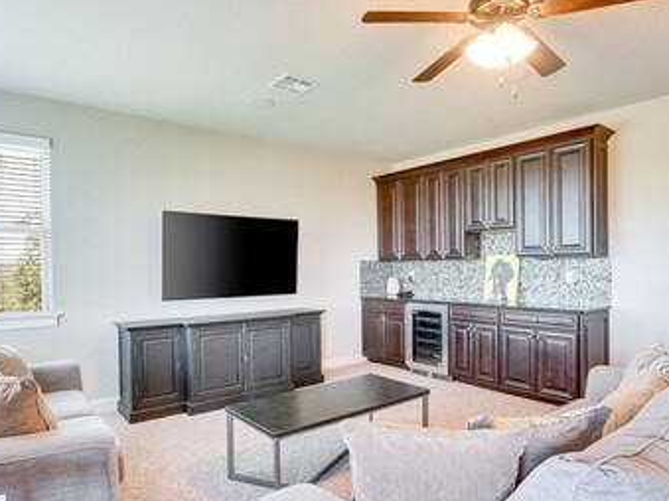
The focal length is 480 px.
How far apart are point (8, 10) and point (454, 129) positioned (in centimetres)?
368

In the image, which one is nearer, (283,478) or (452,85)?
(283,478)

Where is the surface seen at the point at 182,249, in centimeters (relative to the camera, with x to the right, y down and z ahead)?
(-139, 1, 450)

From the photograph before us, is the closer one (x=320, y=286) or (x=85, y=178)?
(x=85, y=178)

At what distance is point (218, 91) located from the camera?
3.79 m

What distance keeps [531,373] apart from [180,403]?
3.09 metres

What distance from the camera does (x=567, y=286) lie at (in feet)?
14.9

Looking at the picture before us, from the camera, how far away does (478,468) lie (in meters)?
1.07

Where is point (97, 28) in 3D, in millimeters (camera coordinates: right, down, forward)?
(-1339, -1251, 2860)

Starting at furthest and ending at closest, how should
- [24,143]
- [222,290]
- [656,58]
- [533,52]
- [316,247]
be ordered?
1. [316,247]
2. [222,290]
3. [24,143]
4. [656,58]
5. [533,52]

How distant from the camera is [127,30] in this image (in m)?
2.88

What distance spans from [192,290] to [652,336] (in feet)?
13.5

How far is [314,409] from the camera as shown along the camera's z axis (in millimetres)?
2688

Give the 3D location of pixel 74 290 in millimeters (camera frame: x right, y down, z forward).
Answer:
(-2154, 357, 4061)

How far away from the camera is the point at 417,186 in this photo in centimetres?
564

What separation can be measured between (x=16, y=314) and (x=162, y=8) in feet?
8.67

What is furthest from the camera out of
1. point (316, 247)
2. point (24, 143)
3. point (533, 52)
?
point (316, 247)

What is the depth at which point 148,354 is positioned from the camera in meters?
3.97

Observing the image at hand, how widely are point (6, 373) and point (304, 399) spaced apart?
5.42 ft

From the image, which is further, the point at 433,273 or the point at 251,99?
the point at 433,273

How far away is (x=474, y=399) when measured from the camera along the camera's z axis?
422cm

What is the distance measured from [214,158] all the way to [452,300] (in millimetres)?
2985

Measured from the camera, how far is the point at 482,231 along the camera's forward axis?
16.9ft
